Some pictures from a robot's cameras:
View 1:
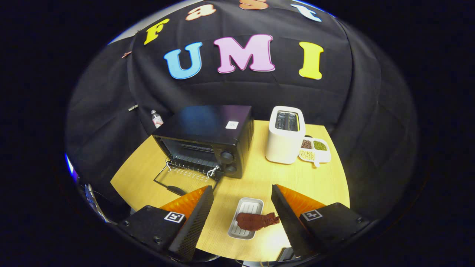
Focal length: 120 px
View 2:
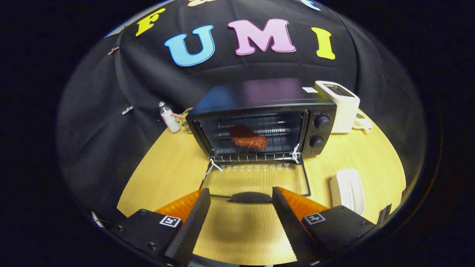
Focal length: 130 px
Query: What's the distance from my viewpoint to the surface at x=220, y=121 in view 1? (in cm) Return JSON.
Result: {"value_cm": 36.6}
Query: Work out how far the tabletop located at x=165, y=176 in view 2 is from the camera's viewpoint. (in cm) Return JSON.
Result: {"value_cm": 36.2}
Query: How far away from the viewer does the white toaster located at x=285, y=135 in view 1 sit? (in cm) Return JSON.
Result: {"value_cm": 33.8}
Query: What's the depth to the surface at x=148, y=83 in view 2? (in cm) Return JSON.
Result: {"value_cm": 67.2}
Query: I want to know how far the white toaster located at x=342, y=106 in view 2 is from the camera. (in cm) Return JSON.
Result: {"value_cm": 28.7}
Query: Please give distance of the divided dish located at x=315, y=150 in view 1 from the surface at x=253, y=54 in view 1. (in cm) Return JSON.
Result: {"value_cm": 65.7}
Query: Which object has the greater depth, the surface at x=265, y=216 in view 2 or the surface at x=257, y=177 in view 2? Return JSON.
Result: {"value": "surface at x=257, y=177 in view 2"}
